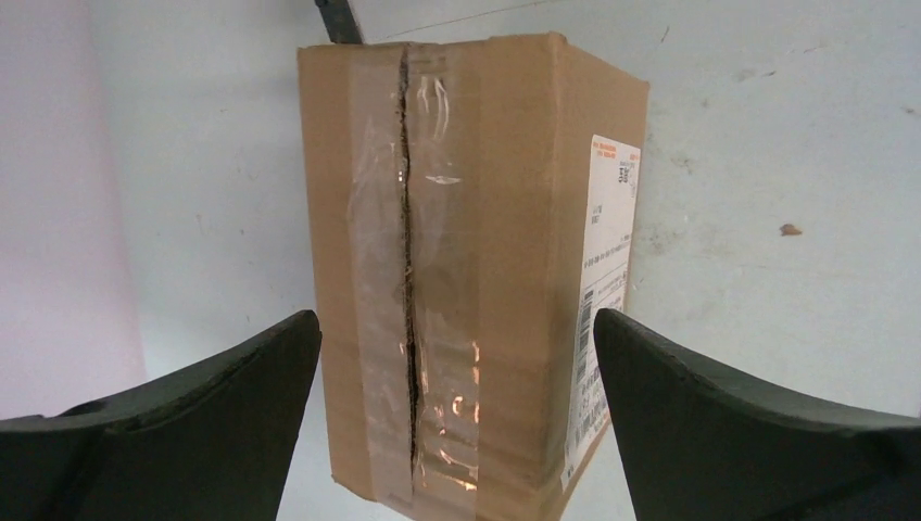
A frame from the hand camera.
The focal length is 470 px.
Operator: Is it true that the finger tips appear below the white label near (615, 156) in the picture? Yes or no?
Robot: Yes
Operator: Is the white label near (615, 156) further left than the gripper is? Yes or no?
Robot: No
